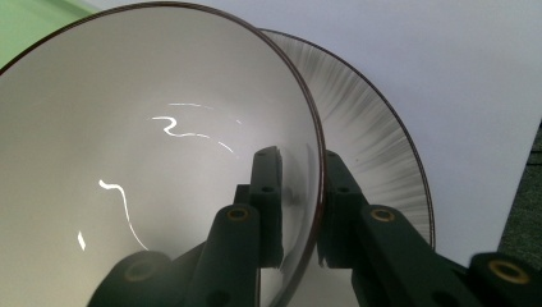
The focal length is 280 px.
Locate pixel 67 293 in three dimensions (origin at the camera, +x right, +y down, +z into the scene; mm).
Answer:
(-77, 53, 104)

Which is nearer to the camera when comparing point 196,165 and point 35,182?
point 35,182

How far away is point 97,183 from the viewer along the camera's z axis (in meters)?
0.120

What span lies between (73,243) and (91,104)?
0.058 metres

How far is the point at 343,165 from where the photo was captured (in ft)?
0.291

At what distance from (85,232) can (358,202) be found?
112 mm

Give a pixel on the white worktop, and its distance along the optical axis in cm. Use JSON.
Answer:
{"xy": [462, 65], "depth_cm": 15.6}

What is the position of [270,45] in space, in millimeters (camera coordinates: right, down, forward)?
(0, -29, 76)

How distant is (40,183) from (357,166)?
5.18 inches

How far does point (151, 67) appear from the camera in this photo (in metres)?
0.099

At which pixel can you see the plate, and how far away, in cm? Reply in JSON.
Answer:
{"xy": [376, 142], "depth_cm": 13.2}

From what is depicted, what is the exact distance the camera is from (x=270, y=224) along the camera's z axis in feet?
0.237

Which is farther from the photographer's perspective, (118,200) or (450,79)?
(450,79)

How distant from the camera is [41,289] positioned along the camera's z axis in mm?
99

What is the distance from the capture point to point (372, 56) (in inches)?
6.46

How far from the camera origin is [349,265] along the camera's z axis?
76 millimetres

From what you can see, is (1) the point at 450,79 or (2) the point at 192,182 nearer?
(2) the point at 192,182

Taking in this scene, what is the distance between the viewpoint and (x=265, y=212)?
72 millimetres

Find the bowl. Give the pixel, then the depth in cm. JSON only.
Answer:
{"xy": [159, 146], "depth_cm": 12.8}

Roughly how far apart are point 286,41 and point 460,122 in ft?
0.329
